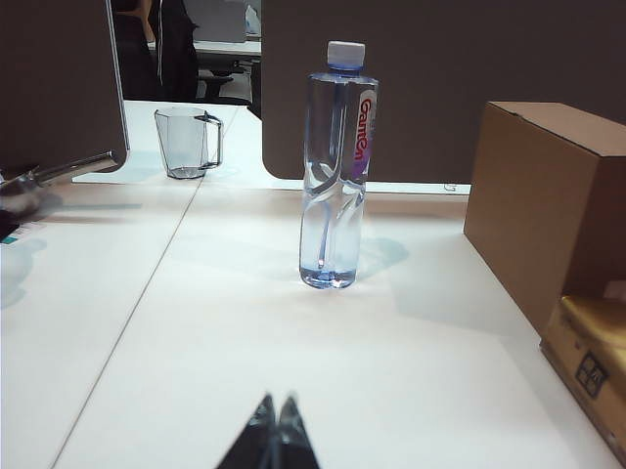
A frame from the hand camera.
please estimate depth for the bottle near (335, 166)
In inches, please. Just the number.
16.0
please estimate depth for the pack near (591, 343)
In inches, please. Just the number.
12.8
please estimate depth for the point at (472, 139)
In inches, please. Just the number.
27.4
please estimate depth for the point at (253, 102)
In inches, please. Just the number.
131.6
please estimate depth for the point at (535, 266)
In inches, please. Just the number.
16.4
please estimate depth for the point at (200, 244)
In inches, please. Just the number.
21.1
